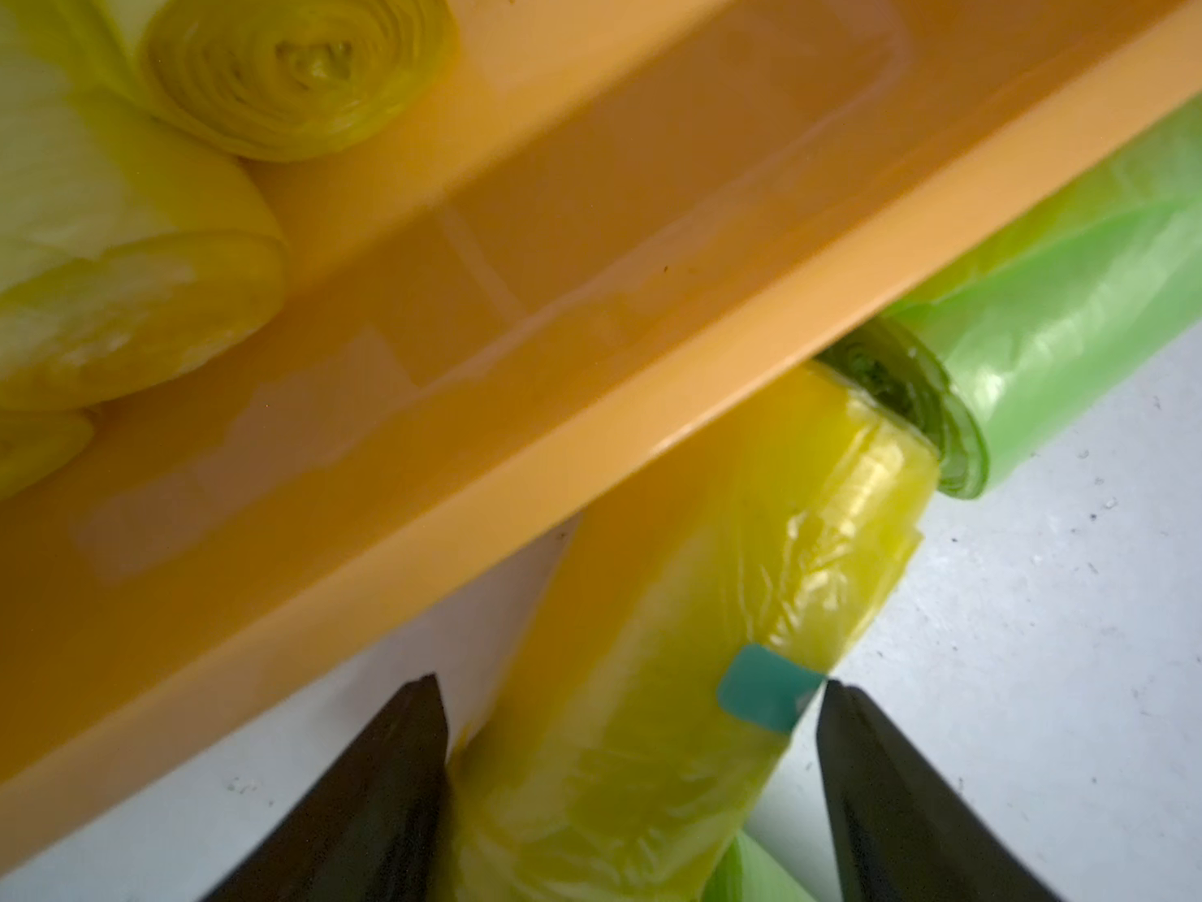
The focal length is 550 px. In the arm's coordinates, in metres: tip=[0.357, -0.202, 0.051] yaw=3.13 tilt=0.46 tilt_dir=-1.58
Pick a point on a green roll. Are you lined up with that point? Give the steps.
Green roll: pixel (993, 355)
Where the gripper would land: (657, 717)
Gap right in the image ~ 0.046 m
Gap up in the image ~ 0.058 m
Image right, in the arm's axes = (cos(yaw), sin(yaw)) = (cos(3.13), sin(3.13)) = (-1.000, 0.012)
Image up, in the arm's axes = (-sin(yaw), cos(yaw)) = (-0.012, -1.000)
Move = gap right * image right + gap up * image up = 0.046 * (-1.000, 0.012) + 0.058 * (-0.012, -1.000) = (-0.047, -0.057) m
Target = tip + move = (0.357, -0.202) + (-0.047, -0.057) = (0.310, -0.259) m
Length of the move = sqrt((-0.047)**2 + (-0.057)**2) = 0.074 m
Lined up (within 0.02 m)? 0.074 >= 0.02, so no
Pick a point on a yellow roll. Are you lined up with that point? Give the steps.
Yellow roll: pixel (755, 541)
Where the gripper would land: (657, 717)
Gap right in the image ~ 0.015 m
Gap up in the image ~ 0.032 m
Image right, in the arm's axes = (cos(yaw), sin(yaw)) = (cos(3.13), sin(3.13)) = (-1.000, 0.012)
Image up, in the arm's axes = (-sin(yaw), cos(yaw)) = (-0.012, -1.000)
Move = gap right * image right + gap up * image up = 0.015 * (-1.000, 0.012) + 0.032 * (-0.012, -1.000) = (-0.015, -0.032) m
Target = tip + move = (0.357, -0.202) + (-0.015, -0.032) = (0.342, -0.234) m
Length of the move = sqrt((-0.015)**2 + (-0.032)**2) = 0.035 m
Lined up (within 0.02 m)? 0.035 >= 0.02, so no
